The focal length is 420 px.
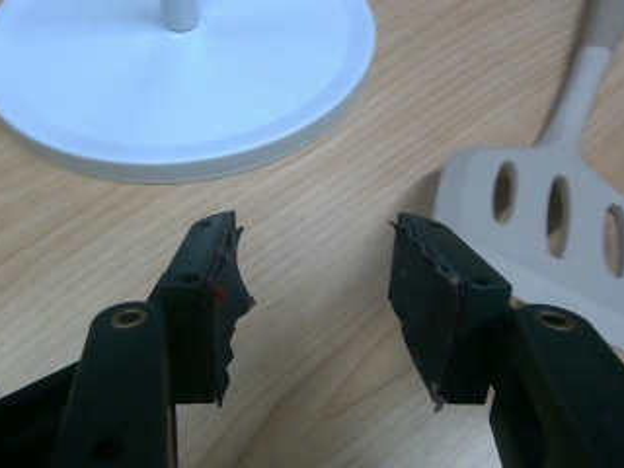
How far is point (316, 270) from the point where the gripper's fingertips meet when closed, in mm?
52

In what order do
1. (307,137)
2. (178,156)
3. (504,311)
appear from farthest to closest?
(307,137), (178,156), (504,311)

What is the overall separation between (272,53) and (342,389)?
6.63 inches

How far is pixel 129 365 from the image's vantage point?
2.30 inches

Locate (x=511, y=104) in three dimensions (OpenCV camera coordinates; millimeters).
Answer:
(102, -66, 225)

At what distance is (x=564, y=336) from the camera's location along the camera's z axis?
6.9cm

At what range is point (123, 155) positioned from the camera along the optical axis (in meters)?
0.17

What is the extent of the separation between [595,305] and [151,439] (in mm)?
162

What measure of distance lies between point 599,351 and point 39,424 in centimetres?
8.5

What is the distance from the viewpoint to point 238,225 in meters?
0.17

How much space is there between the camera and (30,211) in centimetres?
17.0

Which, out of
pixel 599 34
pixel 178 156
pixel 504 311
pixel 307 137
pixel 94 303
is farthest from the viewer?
pixel 599 34

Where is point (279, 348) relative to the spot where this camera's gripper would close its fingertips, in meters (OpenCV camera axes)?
(-0.012, 0.033, 0.034)

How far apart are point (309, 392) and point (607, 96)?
8.57 inches

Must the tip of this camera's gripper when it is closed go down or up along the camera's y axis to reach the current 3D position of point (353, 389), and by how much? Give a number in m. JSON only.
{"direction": "down", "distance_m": 0.044}

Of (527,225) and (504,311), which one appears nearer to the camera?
(504,311)

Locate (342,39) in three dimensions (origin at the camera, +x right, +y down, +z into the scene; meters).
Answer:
(0.016, -0.104, 0.228)

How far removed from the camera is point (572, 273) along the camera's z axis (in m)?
0.16

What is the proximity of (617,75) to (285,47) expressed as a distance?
0.18m

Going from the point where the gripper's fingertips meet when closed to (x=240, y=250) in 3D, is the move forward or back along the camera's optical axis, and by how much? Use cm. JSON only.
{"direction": "forward", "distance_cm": 5.4}

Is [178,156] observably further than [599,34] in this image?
No

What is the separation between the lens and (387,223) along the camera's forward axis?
18.0cm

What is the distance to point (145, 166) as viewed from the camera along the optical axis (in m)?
0.17

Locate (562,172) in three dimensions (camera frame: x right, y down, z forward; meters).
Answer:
(0.106, -0.026, 0.189)

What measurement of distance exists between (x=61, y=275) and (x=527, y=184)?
19.0cm

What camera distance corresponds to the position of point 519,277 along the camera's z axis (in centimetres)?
15.6

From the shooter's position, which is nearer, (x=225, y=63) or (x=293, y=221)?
(x=293, y=221)
